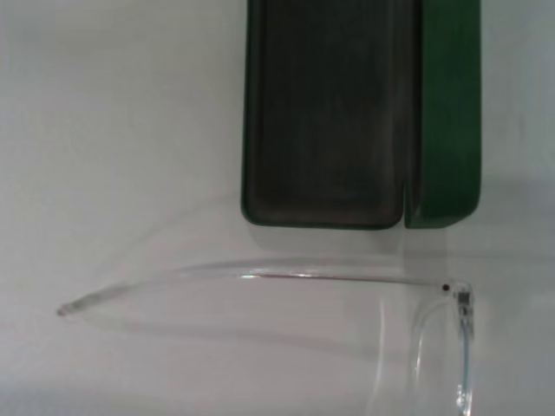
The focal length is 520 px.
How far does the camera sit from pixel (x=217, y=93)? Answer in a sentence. From where the picture was taken, pixel (x=217, y=93) is about 21.9 cm away.
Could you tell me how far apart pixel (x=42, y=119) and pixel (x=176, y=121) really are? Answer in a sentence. Measured in 3D, the distance from pixel (x=42, y=119) to pixel (x=176, y=121) is 5.1 cm.
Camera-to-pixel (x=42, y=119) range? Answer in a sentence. Along the camera's viewing axis, pixel (x=42, y=119) is 20.8 cm out.
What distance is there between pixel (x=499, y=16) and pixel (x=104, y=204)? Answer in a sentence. In the real scene, pixel (x=499, y=16) and pixel (x=104, y=204) are separated by 18.8 cm, point to point.
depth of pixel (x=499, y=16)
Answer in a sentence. The estimated depth of pixel (x=499, y=16) from the camera is 23.5 cm.
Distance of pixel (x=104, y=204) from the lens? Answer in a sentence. Pixel (x=104, y=204) lies at roughly 20.9 cm from the camera.
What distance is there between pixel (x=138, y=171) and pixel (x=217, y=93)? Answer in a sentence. The distance of pixel (x=138, y=171) from pixel (x=217, y=93) is about 4.6 cm.
